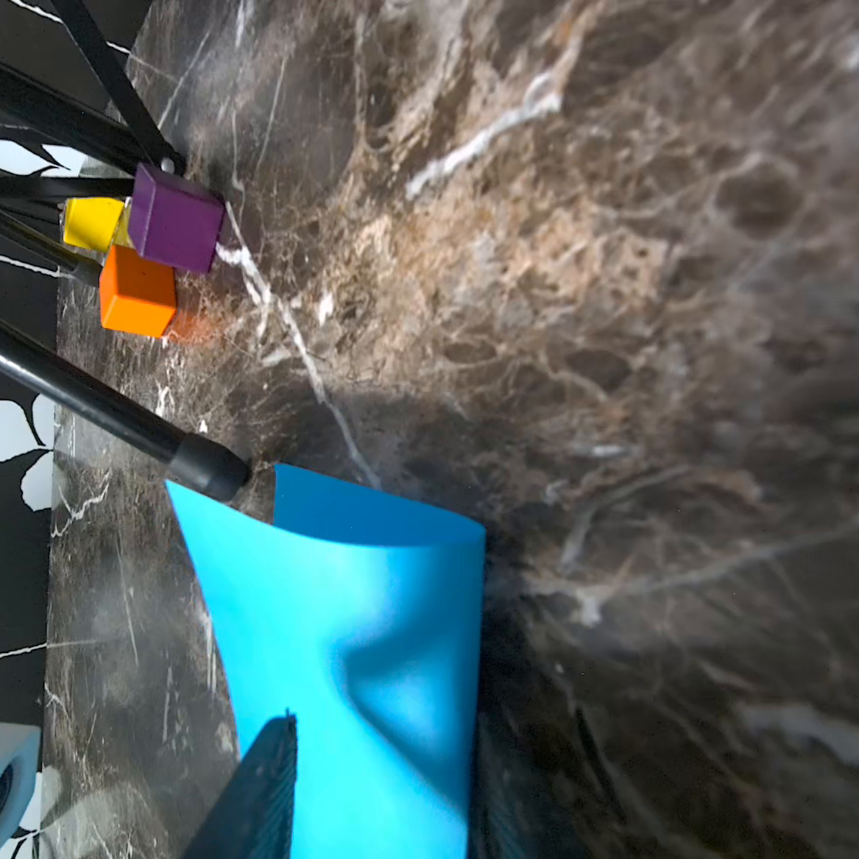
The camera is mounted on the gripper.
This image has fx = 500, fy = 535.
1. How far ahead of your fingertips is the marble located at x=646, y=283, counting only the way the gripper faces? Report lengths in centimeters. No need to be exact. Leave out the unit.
2
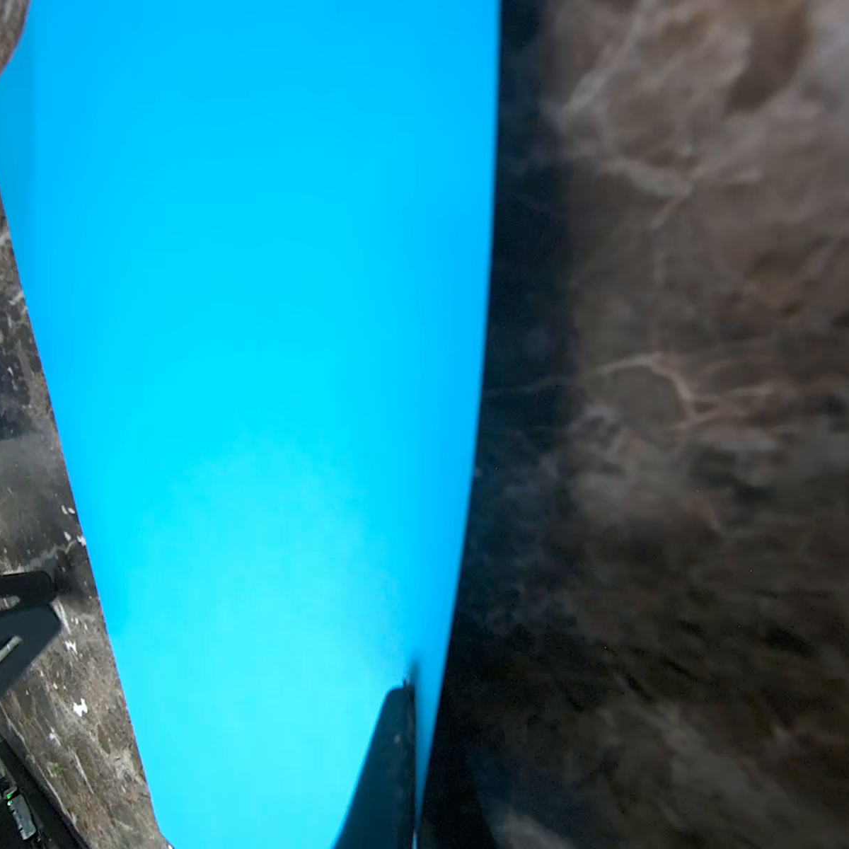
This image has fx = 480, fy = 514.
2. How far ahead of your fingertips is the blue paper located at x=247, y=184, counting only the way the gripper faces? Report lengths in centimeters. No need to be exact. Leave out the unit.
4
